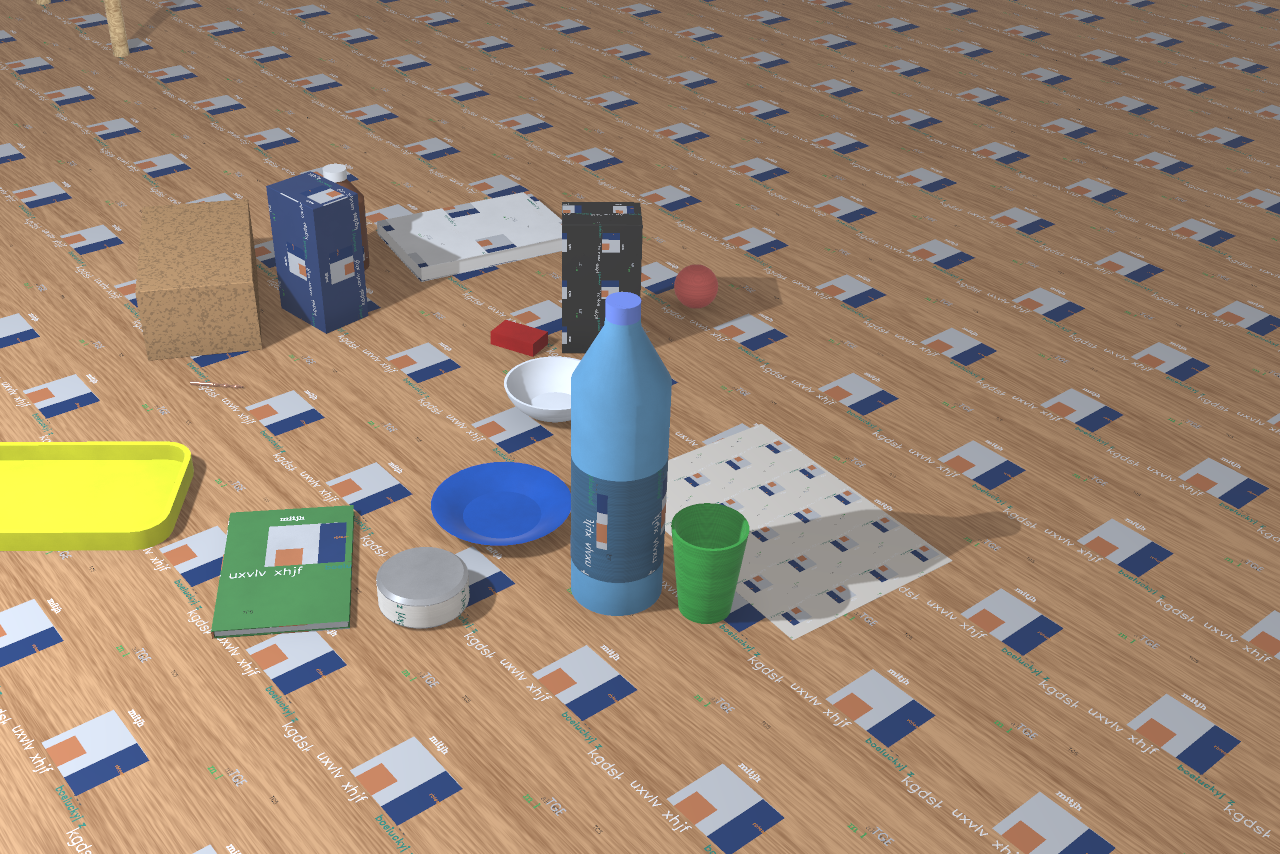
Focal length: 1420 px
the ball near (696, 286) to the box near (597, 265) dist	0.18 m
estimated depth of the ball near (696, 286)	1.79 m
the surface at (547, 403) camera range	1.62 m
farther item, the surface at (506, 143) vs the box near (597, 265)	The surface at (506, 143)
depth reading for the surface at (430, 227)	1.96 m
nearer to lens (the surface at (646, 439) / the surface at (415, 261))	The surface at (646, 439)
